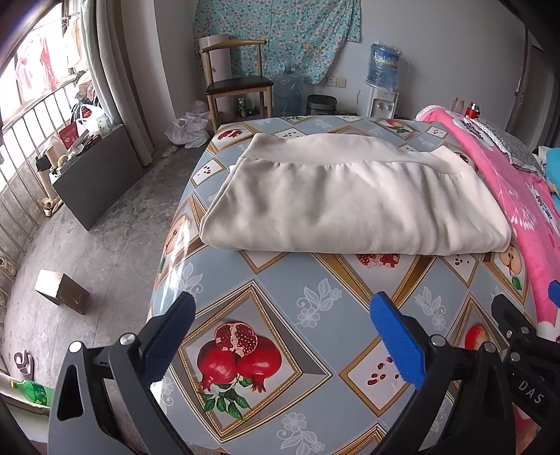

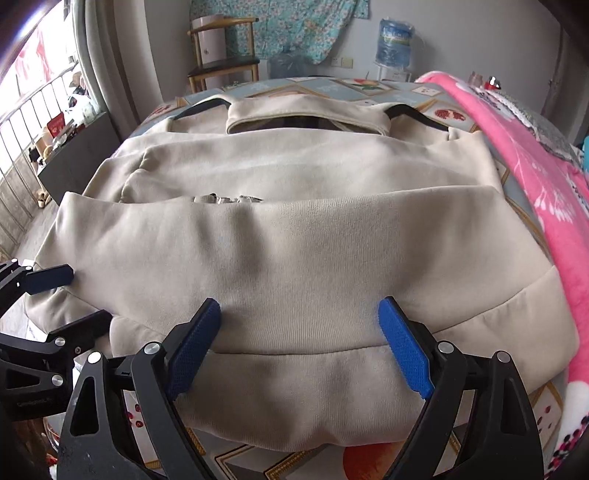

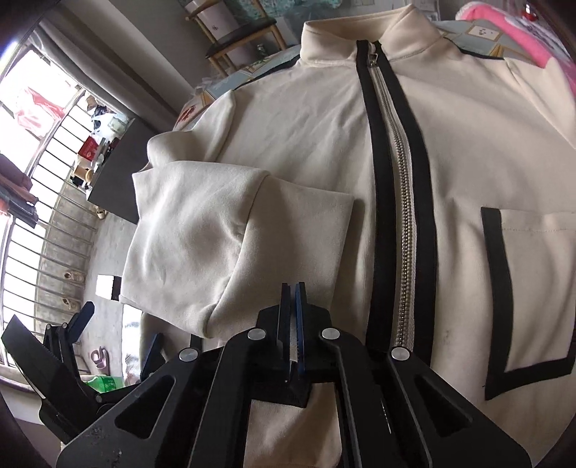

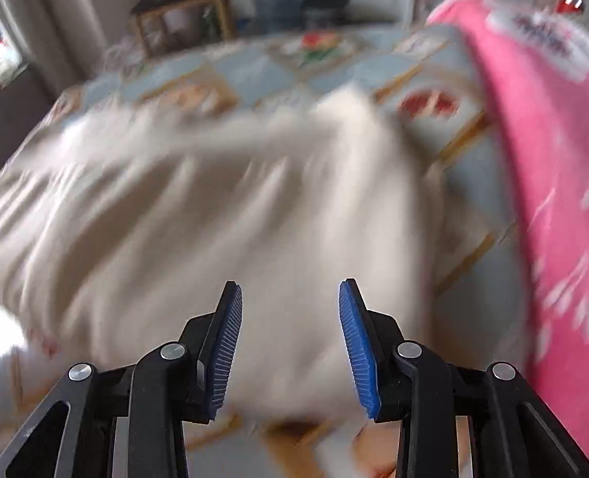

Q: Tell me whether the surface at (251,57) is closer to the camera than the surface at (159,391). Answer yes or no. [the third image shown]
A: No.
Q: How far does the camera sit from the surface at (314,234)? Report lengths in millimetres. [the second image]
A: The distance between the lens and the surface at (314,234) is 116 mm.
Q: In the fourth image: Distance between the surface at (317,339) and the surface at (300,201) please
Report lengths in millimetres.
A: The surface at (317,339) and the surface at (300,201) sit about 117 mm from each other.
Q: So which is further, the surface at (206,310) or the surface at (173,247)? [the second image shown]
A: Of the surface at (206,310) and the surface at (173,247), the one farther from the camera is the surface at (173,247).
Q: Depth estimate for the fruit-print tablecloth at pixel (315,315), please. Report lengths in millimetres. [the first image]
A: The z-distance from the camera to the fruit-print tablecloth at pixel (315,315) is 219 mm.
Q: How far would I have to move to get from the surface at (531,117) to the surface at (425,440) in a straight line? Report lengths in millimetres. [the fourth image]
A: The vector from the surface at (531,117) to the surface at (425,440) has a length of 371 mm.
